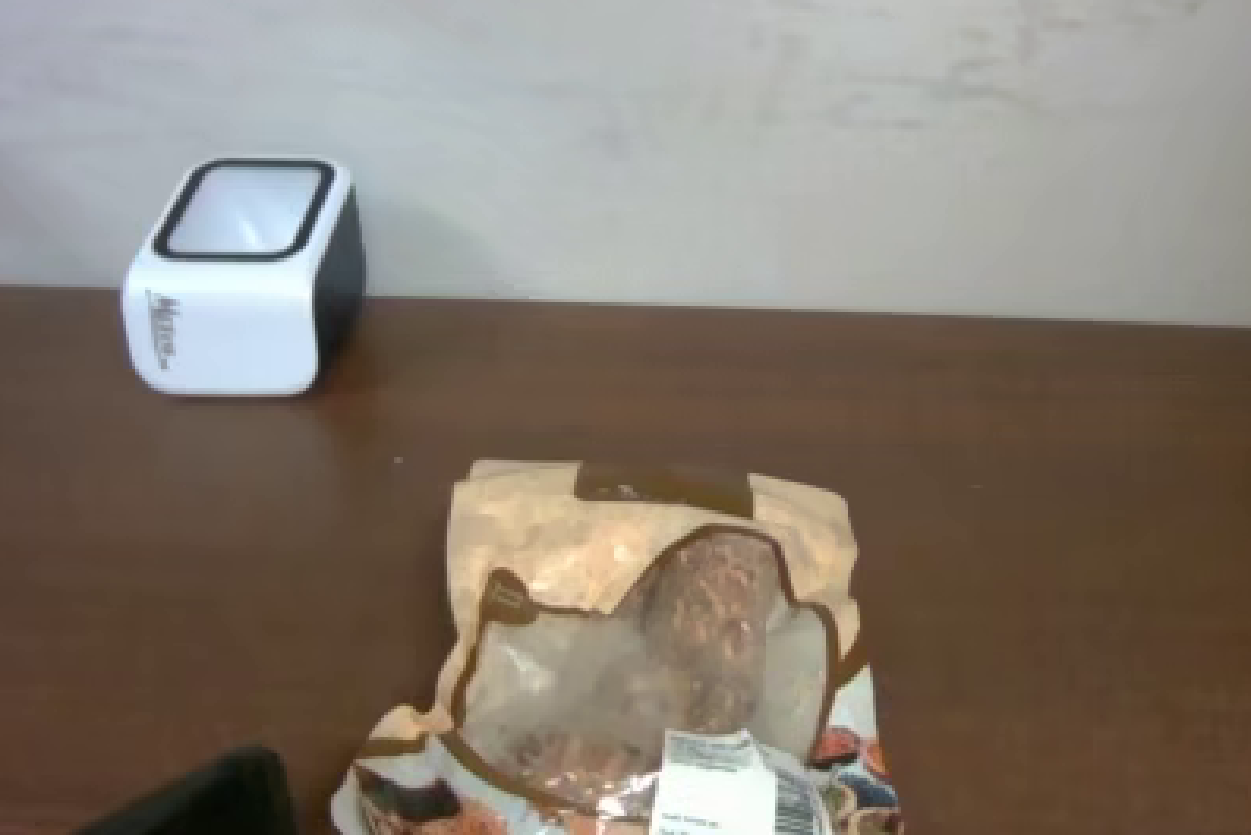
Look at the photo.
Q: If the white barcode scanner tows the beige pouch behind it, which way is the pair heading in the image, right or left?
A: left
Q: Were the wrist camera rolled upside down about its lens axis, would the beige pouch show up to the right or left of the white barcode scanner?
A: left
Q: Trimming the image upward from its lower edge, which of the beige pouch or the white barcode scanner is the first to be trimmed off?
A: the beige pouch
